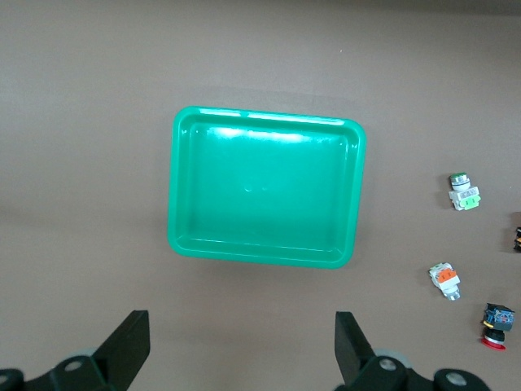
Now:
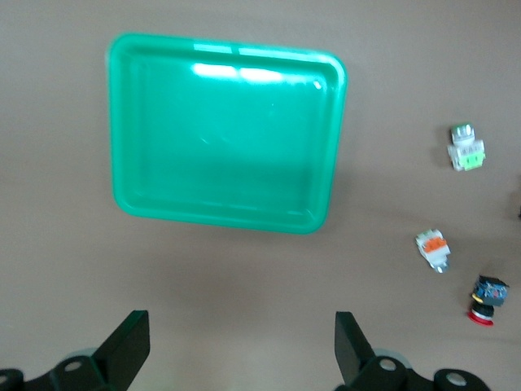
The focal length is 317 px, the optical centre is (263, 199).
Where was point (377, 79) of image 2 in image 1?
[388, 139]
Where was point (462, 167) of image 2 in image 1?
[463, 208]
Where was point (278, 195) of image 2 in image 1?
[309, 235]
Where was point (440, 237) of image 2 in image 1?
[450, 268]
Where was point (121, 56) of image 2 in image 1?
[184, 123]
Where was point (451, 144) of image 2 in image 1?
[451, 189]
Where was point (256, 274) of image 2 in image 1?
[289, 307]
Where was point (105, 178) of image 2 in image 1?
[159, 223]
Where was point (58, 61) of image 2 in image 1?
[128, 127]
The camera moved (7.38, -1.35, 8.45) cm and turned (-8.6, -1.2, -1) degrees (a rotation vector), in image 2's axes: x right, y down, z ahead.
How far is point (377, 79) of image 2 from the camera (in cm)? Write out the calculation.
Match in image 1: (388, 139)
Lens distortion: small
With the camera's turn undone = (388, 139) rotated by (8.6, 1.2, 1) degrees = (403, 90)
Disparity in x = 403 − 377 = 26 px
Pixels from centre = 403 − 263 = 140 px
Depth = (focal length × move right − pixels from centre × move ahead) ÷ disparity = (317 × 7.38 − 140 × 8.45) ÷ 26 = (2339.46 − 1183) ÷ 26 = 1156.46 ÷ 26 = 44.5 cm
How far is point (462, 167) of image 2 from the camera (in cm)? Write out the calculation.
Match in image 1: (463, 208)
Lens distortion: small
With the camera's turn undone = (463, 208) rotated by (8.6, 1.2, 1) degrees = (474, 164)
Disparity in x = 474 − 462 = 12 px
Pixels from centre = 474 − 263 = 211 px
Depth = (focal length × move right − pixels from centre × move ahead) ÷ disparity = (317 × 7.38 − 211 × 8.45) ÷ 12 = (2339.46 − 1782.95) ÷ 12 = 556.51 ÷ 12 = 46.4 cm
